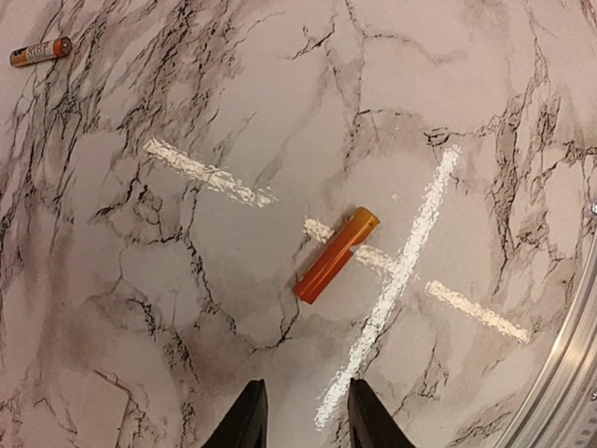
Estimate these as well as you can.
So how far away from us is point (195, 41) in this picture? 5 inches
At what distance from the camera does point (395, 407) appear? 5 inches
2 inches: is point (309, 33) farther than that from the camera? (yes/no) yes
For the log: distance between point (395, 407) and point (43, 284)? 7 inches
Tell me the distance from the viewpoint to point (43, 284). 5 inches
